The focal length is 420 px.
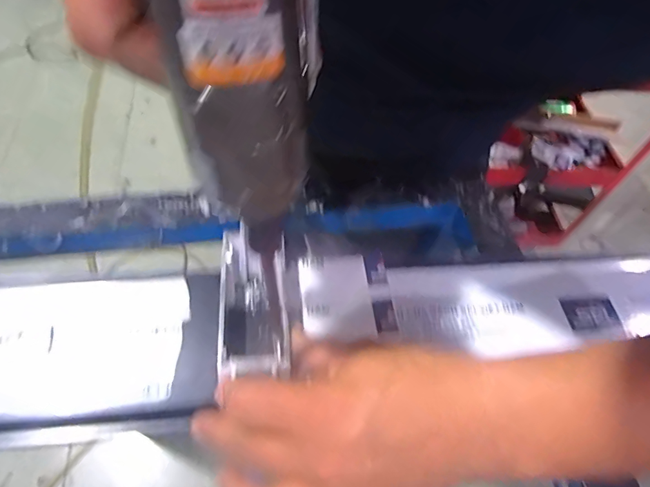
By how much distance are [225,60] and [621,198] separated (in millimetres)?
1979

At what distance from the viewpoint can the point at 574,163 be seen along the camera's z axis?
1.106 metres

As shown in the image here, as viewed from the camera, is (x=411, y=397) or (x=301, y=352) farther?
(x=301, y=352)

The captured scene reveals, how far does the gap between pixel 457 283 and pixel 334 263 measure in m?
0.100

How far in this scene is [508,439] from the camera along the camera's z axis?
191mm

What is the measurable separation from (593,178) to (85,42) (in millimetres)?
1288

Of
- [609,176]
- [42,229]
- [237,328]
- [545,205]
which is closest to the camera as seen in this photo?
[237,328]

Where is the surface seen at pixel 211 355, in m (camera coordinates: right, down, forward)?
(-0.077, 0.076, 0.283)

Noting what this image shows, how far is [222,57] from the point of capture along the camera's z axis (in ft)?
0.404

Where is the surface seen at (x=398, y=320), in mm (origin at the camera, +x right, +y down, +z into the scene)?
(55, 57, 310)

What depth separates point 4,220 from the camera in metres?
0.393

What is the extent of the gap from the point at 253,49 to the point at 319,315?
0.707 feet

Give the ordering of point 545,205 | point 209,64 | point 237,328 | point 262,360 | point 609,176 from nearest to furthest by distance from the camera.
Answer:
point 209,64, point 262,360, point 237,328, point 609,176, point 545,205

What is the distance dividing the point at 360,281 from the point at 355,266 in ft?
0.046

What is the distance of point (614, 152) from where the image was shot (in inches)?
42.74

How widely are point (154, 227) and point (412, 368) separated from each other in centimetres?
30.2

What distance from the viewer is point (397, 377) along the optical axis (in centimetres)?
20.8

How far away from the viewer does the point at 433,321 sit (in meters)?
0.312

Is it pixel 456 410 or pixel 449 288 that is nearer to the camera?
pixel 456 410

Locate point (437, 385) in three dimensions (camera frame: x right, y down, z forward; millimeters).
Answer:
(55, 69, 203)

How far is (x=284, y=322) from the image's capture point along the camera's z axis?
30.4 centimetres

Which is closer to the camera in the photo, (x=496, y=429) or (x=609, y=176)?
(x=496, y=429)

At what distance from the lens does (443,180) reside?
45.1 centimetres
